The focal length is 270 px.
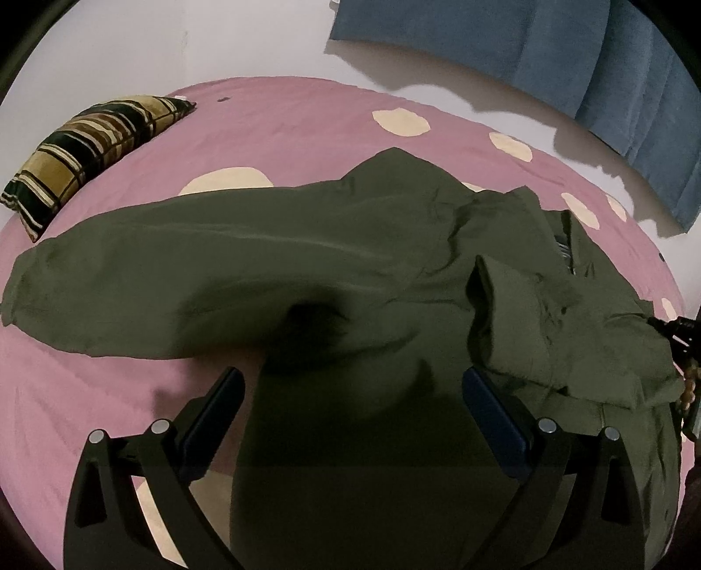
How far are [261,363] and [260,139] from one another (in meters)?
0.303

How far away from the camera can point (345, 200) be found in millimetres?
215

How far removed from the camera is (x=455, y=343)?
0.154m

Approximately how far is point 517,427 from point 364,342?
91mm

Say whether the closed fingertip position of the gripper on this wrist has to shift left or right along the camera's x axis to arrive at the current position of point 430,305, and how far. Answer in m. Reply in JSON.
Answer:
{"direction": "right", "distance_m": 0.050}

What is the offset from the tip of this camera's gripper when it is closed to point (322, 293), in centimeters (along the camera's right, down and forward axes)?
(-1.4, -3.6, 0.5)

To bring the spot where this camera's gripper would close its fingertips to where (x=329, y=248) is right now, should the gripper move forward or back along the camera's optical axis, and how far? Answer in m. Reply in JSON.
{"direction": "forward", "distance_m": 0.048}

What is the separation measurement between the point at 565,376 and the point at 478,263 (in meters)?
0.117

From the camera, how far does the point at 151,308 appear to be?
0.137m

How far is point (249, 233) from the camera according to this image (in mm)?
182

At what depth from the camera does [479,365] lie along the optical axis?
14.9 cm

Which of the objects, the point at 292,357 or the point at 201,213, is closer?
the point at 292,357

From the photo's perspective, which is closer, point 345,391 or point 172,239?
point 345,391

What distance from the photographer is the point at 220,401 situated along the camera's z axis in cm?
8.4

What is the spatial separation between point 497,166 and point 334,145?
0.268 m

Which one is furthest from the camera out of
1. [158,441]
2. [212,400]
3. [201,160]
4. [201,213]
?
[201,160]

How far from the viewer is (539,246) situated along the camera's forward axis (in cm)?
23.4

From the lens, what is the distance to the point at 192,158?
26.6 centimetres

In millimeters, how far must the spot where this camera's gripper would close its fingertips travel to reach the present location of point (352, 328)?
22

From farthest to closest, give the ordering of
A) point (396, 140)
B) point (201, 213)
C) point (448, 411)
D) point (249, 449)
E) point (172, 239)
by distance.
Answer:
1. point (396, 140)
2. point (201, 213)
3. point (172, 239)
4. point (448, 411)
5. point (249, 449)

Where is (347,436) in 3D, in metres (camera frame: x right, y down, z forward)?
(-0.001, 0.067, 0.118)

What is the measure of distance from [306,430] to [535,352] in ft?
0.494

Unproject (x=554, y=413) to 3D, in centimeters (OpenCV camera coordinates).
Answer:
(14.7, 8.5, 14.0)

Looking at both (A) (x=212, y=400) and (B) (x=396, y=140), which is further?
(B) (x=396, y=140)

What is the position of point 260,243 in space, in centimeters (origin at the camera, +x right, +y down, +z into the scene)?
(-6.0, -3.5, 17.2)

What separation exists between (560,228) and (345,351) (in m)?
0.360

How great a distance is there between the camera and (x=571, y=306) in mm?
200
